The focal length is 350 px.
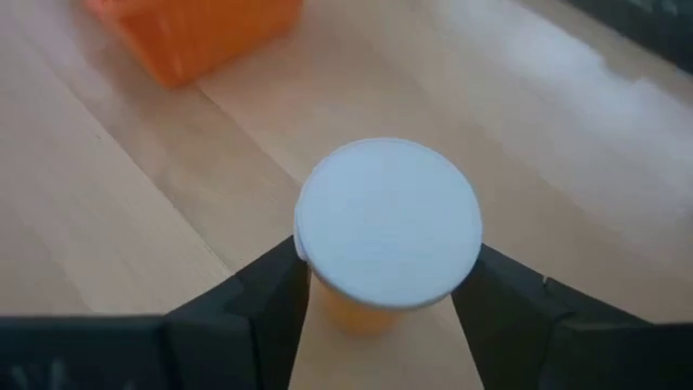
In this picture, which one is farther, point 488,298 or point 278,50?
point 278,50

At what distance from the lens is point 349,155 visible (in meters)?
0.10

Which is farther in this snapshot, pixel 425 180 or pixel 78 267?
pixel 78 267

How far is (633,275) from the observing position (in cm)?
16.3

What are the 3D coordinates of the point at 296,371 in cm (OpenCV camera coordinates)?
(-1.9, 6.6, 13.0)

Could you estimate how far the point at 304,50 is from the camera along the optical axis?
0.677 feet

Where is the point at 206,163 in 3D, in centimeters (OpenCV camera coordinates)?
(-6.6, -1.5, 16.5)

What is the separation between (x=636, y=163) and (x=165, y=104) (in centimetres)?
25.7

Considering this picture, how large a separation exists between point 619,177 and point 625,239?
0.124 feet

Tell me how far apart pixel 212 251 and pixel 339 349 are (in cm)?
6.5

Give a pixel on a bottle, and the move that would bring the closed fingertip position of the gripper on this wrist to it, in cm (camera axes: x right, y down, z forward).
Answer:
(387, 221), offset (0.0, -1.2, -2.0)

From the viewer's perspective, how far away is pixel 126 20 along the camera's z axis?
0.14 meters

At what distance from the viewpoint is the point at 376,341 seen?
0.452 ft

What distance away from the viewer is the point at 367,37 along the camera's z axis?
8.55 inches

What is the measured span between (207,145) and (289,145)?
0.129 ft

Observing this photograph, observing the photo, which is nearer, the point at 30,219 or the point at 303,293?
the point at 303,293

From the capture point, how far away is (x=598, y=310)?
62mm

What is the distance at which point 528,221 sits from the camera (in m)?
0.17
